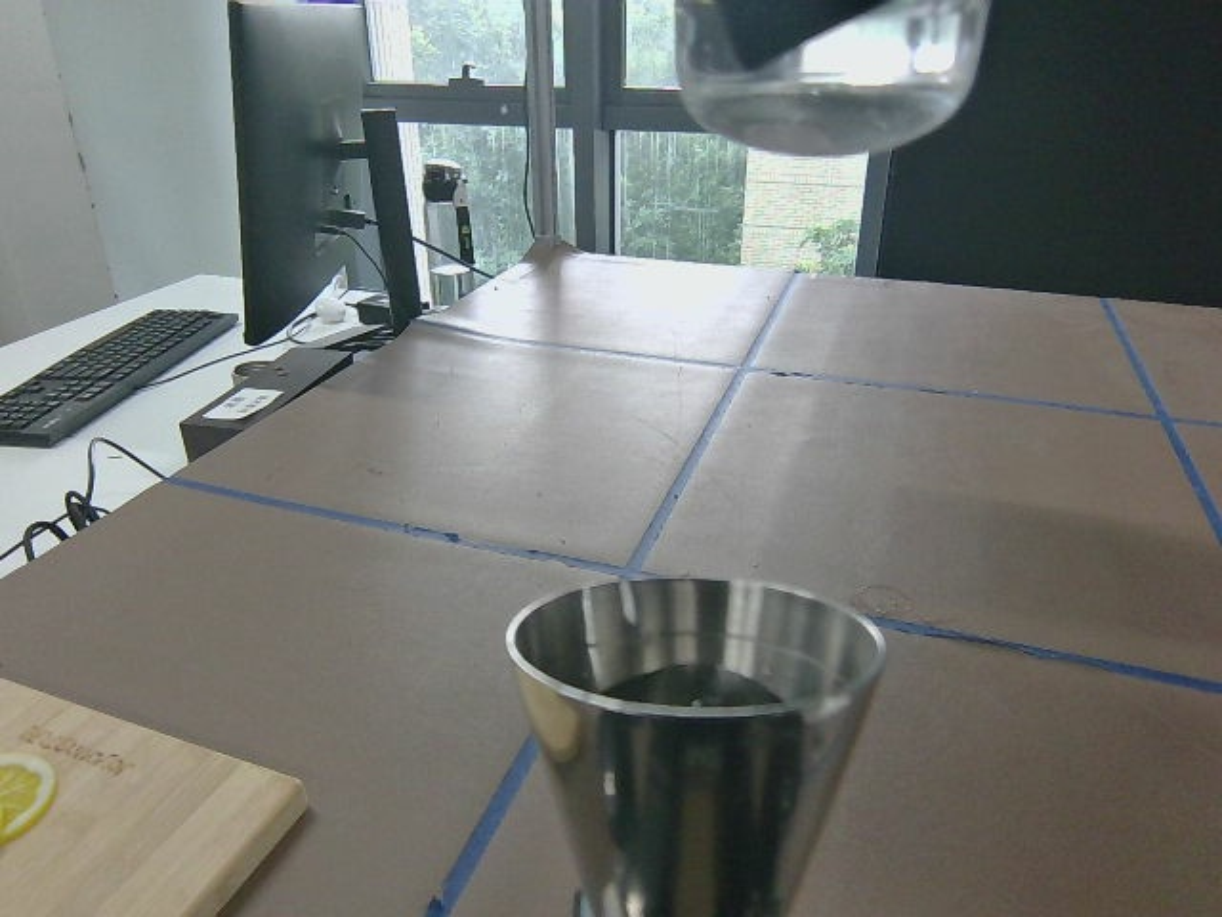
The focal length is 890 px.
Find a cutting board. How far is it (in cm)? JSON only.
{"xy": [159, 822], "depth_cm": 40.1}
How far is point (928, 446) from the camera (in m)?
0.78
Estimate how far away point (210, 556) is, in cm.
62.6
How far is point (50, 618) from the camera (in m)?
0.56
